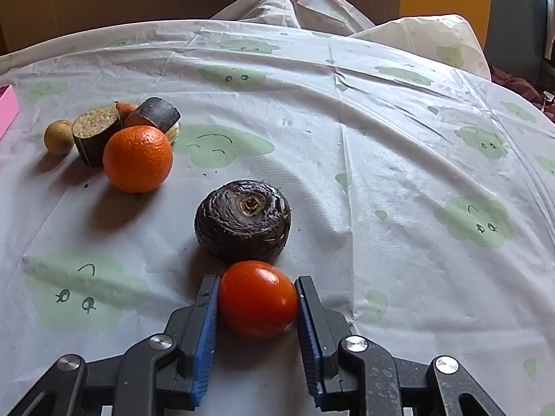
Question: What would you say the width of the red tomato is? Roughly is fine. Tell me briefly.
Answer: The red tomato is roughly 0.03 metres across.

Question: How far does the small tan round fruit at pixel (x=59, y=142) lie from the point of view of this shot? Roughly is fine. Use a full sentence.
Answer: From the viewpoint of this photo, the small tan round fruit at pixel (x=59, y=142) is 0.18 metres away.

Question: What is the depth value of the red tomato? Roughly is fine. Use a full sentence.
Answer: The estimated depth of the red tomato from the camera is 0.11 metres.

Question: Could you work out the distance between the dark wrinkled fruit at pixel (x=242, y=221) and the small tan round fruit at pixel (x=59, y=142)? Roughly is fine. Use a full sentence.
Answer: The distance of the dark wrinkled fruit at pixel (x=242, y=221) from the small tan round fruit at pixel (x=59, y=142) is about 0.15 metres.

